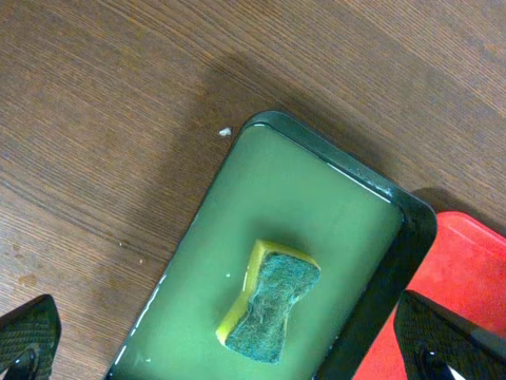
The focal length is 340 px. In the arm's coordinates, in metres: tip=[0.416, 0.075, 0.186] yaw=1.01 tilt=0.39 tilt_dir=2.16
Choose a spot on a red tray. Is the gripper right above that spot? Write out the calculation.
Red tray: pixel (480, 276)
Spot straight below the gripper: (190, 206)
Gap right in the image ≈ 0.291 m
Gap up in the image ≈ -0.075 m
Image right, in the arm's axes = (cos(yaw), sin(yaw)) = (cos(1.01), sin(1.01)) = (0.532, 0.847)
Image up, in the arm's axes = (-sin(yaw), cos(yaw)) = (-0.847, 0.532)
Move = gap right × image right + gap up × image up = 0.291 × (0.532, 0.847) + (-0.075) × (-0.847, 0.532) = (0.218, 0.207) m
New position = tip + move = (0.416, 0.075) + (0.218, 0.207) = (0.634, 0.282) m
Distance to move = √(0.218² + 0.207²) = 0.301 m
Lined up (within 0.02 m)? 0.301 ≥ 0.02, so no
